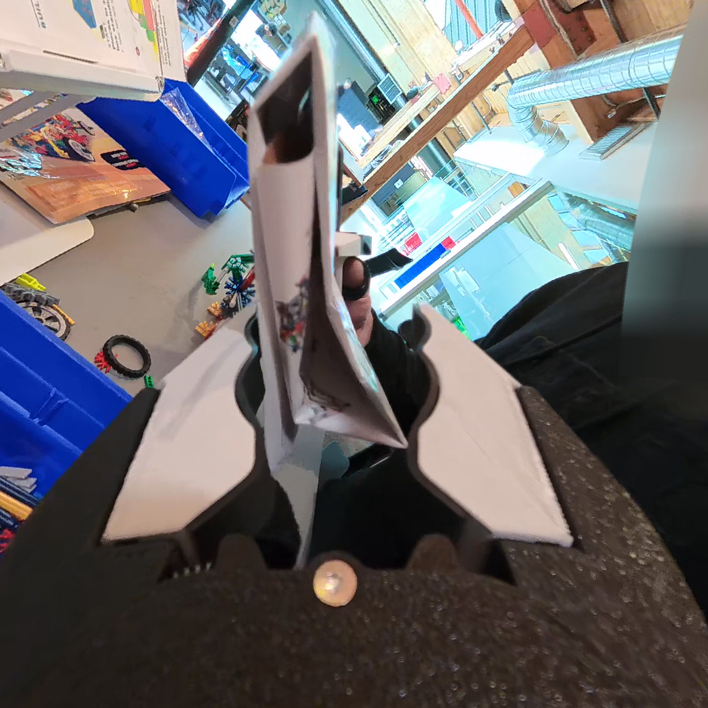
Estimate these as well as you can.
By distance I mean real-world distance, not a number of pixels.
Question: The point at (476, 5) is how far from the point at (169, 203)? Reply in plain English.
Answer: Best guess: 537 cm.

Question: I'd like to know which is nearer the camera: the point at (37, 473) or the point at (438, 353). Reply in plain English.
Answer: Pretty sure it's the point at (438, 353).

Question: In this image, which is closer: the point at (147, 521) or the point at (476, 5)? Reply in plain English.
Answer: Looks like the point at (147, 521).

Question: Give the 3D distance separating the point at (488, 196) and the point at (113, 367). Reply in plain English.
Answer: Estimated: 549 cm.

